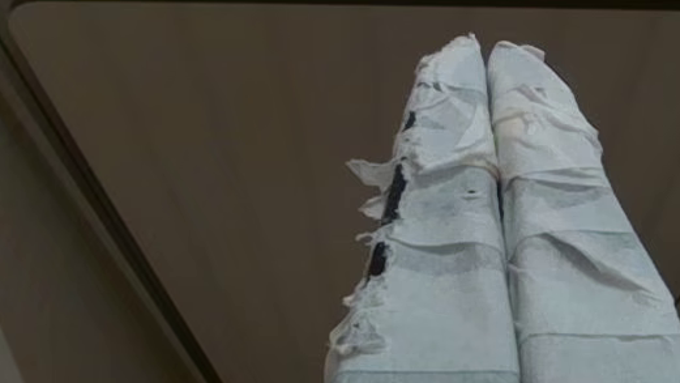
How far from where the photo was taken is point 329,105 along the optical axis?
1.529 feet

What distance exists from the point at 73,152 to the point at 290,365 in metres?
0.354

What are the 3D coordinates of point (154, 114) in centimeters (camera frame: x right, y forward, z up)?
(-10.3, 48.7, 4.4)

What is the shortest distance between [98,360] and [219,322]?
0.107 m

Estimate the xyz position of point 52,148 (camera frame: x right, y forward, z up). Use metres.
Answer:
(-0.188, 0.578, 0.030)

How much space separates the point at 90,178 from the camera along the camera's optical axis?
24.78 inches

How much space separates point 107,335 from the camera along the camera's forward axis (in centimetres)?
72.8

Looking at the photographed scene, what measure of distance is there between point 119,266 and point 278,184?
0.252 m

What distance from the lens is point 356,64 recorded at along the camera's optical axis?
0.434 m

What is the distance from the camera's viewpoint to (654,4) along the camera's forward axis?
1.256ft

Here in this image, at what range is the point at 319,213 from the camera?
0.579 metres

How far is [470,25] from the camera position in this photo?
399 mm

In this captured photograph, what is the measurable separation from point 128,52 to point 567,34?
22.1cm

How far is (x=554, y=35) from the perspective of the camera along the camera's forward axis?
40.3 centimetres

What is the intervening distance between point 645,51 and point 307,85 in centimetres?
17.5

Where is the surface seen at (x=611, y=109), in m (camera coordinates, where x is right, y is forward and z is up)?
(0.148, 0.452, 0.045)

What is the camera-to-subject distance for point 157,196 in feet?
1.889
